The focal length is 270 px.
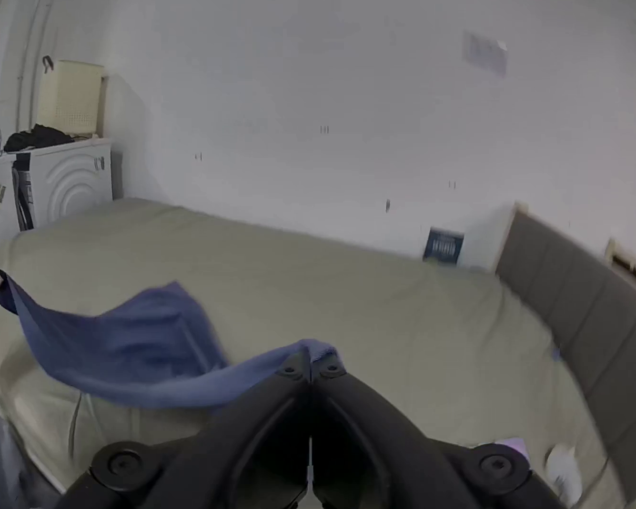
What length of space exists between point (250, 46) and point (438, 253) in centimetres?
136.2

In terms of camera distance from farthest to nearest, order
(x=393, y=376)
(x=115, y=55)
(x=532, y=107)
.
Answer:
1. (x=115, y=55)
2. (x=532, y=107)
3. (x=393, y=376)

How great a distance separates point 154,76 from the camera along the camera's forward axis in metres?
1.172

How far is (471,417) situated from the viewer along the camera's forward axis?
18.10 inches

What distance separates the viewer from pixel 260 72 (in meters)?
1.078

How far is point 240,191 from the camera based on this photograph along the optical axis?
130.5 cm

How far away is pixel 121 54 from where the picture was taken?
1144 mm

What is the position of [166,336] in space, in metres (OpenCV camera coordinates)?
(-0.327, 0.182, 0.515)

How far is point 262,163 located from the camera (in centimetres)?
123.5

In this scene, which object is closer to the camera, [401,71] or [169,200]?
[401,71]

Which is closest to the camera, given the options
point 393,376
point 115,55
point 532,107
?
point 393,376

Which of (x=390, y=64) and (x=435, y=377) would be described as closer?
(x=435, y=377)

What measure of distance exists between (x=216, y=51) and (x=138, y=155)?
797 mm

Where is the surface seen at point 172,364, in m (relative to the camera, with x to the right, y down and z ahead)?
(-0.289, 0.224, 0.463)

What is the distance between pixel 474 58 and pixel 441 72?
7.31 inches

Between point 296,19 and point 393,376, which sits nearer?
point 393,376

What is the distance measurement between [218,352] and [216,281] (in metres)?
0.313

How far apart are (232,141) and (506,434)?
59.31 inches

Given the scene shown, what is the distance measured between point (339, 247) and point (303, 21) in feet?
3.649

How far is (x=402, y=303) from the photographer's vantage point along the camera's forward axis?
86.9 centimetres

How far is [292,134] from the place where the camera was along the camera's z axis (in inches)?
45.66

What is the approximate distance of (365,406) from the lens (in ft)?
0.239

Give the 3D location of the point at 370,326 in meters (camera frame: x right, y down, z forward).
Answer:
(0.145, 0.199, 0.726)
